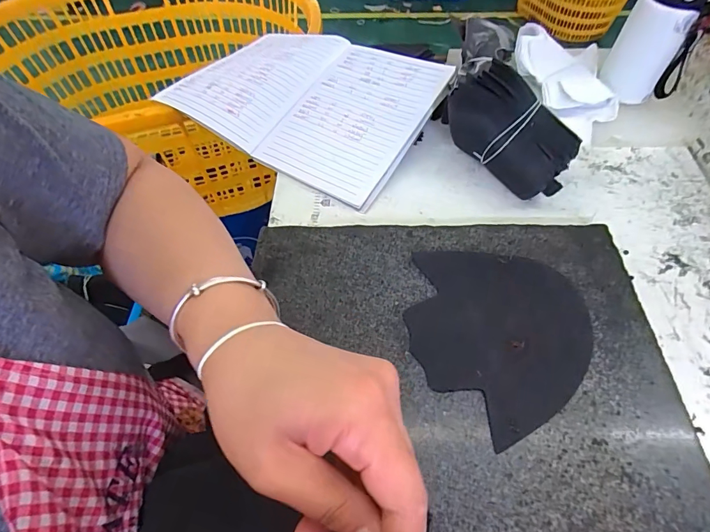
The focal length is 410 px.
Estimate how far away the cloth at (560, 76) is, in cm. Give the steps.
Opposite edges: (521, 27), (614, 119)
Real size ≈ 17.9 cm
Apparent size = √((614 - 521)² + (119 - 27)²) = 131 px
Distance = focal length × real size / apparent size = 410 × 17.9 / 131 = 56.0 cm
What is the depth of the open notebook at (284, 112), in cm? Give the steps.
Opposite edges: (156, 93), (374, 200)
Real size ≈ 33.5 cm
Apparent size = √((374 - 156)² + (200 - 93)²) = 243 px
Distance = focal length × real size / apparent size = 410 × 33.5 / 243 = 56.5 cm
